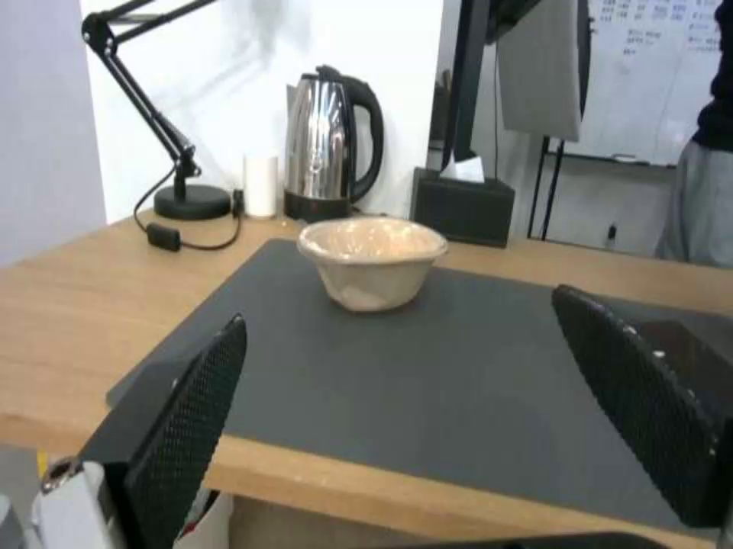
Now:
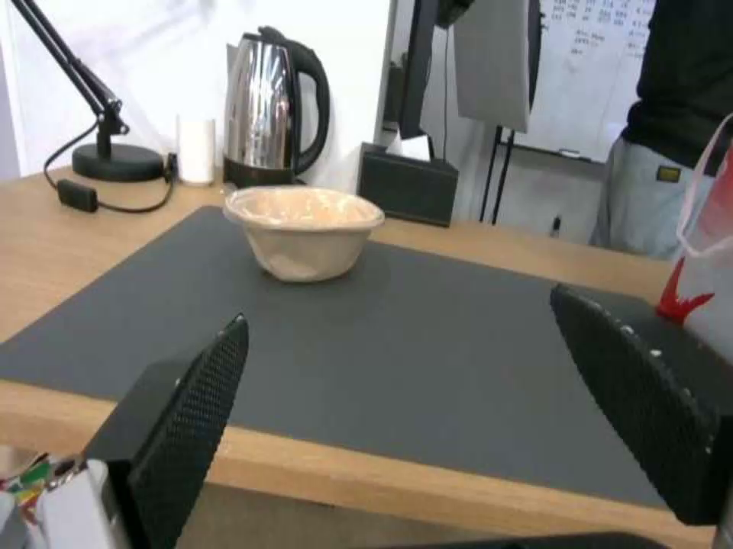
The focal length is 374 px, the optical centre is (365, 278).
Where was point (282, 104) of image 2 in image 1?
[338, 136]
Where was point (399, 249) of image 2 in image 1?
[459, 273]
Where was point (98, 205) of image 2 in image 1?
[181, 245]
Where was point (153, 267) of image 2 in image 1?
[236, 302]
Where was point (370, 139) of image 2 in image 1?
[423, 164]
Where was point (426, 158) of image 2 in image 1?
[480, 179]
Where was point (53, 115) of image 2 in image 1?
[133, 161]
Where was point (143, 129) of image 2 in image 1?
[211, 168]
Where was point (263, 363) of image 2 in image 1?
[347, 394]
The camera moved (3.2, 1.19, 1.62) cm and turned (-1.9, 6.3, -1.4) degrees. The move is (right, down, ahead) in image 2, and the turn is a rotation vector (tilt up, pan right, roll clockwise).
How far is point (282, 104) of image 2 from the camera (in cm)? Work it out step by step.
Same point in image 1: (338, 136)
Lens distortion: small, but non-square pixels can throw off triangulation
Depth ≈ 71.8 cm
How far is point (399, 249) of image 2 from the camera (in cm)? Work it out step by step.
Same point in image 1: (459, 273)
Lens distortion: small
With the camera's turn undone = (459, 273) rotated by (1.9, -6.3, 1.4) degrees = (417, 263)
Disparity in x = 417 - 399 = 18 px
Pixels from centre = 417 - 365 = 52 px
Depth = (focal length × move right - pixels from centre × move ahead) / disparity = (374 × 3.2 - 52 × 1.62) / 18 = (1196.8 - 84.24) / 18 = 1112.56 / 18 = 61.8 cm
